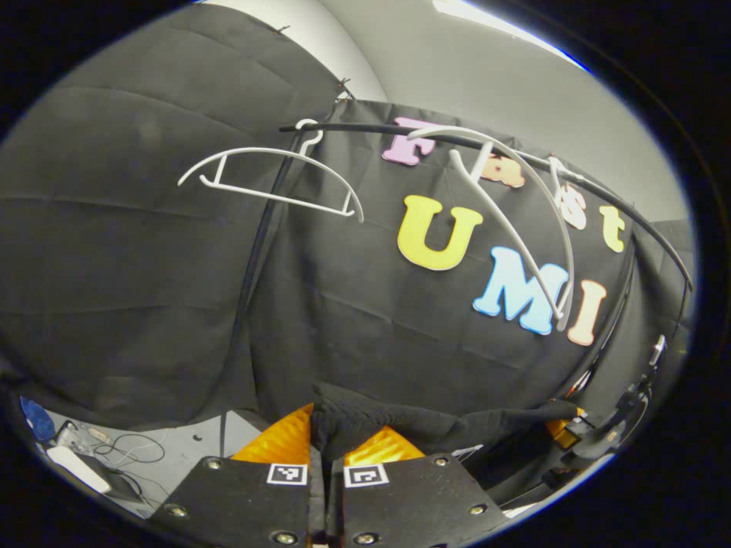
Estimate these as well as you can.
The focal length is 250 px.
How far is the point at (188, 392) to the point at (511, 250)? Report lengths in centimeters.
Approximately 157.5 cm.
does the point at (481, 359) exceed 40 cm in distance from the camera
Yes.
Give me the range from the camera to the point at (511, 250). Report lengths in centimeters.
Approximately 87.8 cm.
